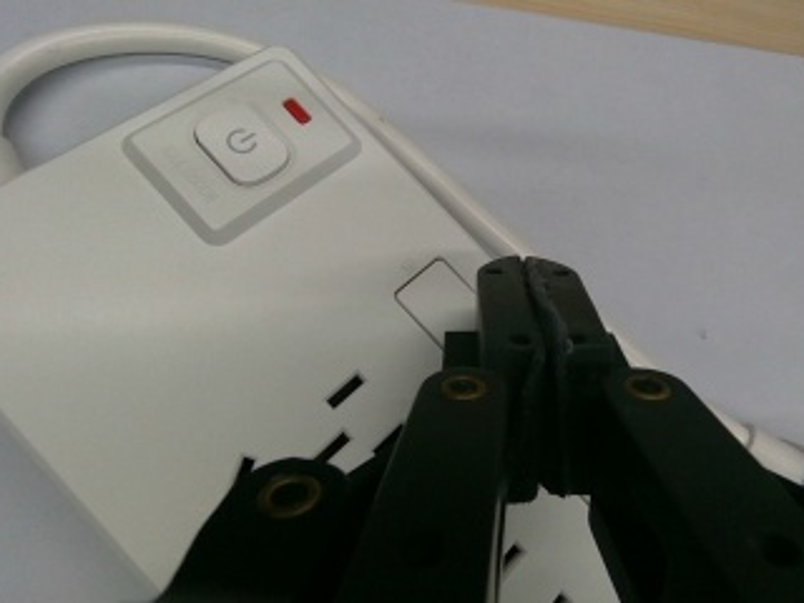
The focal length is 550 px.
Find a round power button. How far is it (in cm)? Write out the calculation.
Location: (244, 144)
Opposite edges: (214, 114), (271, 175)
Size in pixels = sqrt((271 - 214)^2 + (175 - 114)^2) = 83 px
Actual size ≈ 1.7 cm
Depth = focal length * actual size / size in pixels = 550 * 1.7 / 83 = 11.3 cm
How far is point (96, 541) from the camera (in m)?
0.105
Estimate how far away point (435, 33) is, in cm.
16.6
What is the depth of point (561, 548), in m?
0.103
